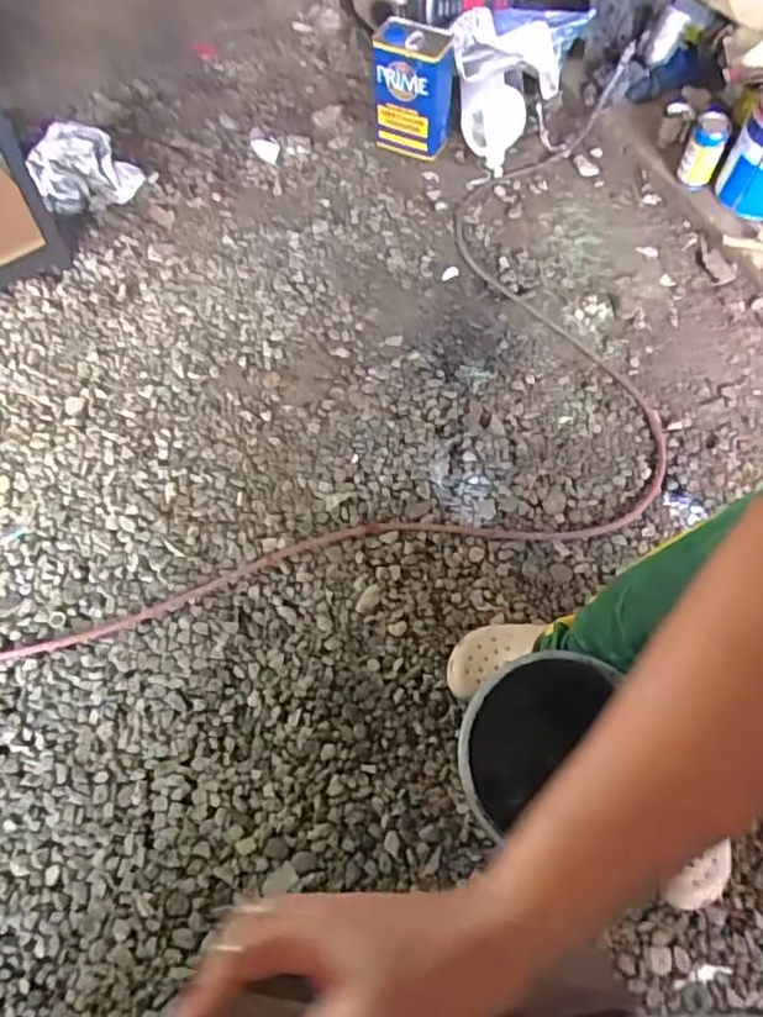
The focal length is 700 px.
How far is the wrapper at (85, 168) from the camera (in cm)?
164.4
